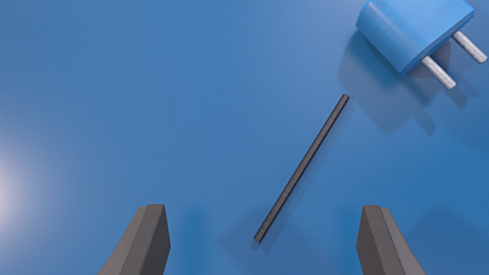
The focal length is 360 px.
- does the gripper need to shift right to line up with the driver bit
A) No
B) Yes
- B) Yes
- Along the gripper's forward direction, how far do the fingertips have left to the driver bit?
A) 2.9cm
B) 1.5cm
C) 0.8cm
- A) 2.9cm
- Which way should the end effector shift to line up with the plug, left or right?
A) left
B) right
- B) right
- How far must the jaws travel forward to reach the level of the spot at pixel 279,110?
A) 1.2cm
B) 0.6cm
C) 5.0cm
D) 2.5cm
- C) 5.0cm
